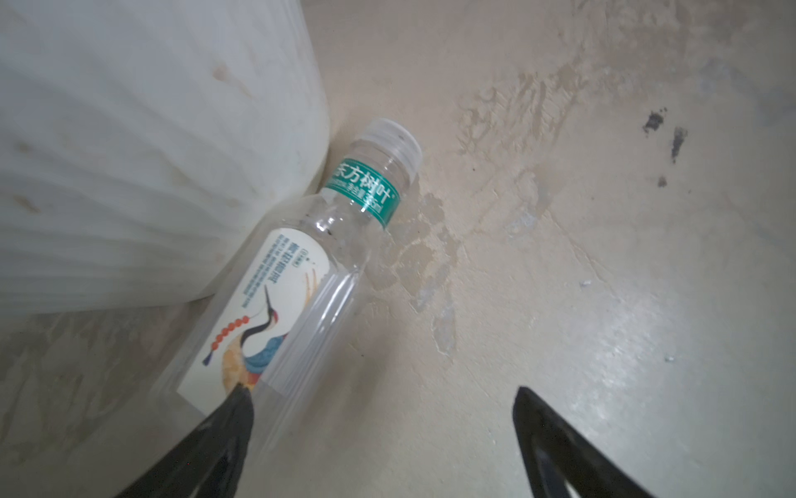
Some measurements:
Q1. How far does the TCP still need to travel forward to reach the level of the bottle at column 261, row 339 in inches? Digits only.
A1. 0.9

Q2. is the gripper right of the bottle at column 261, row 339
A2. yes

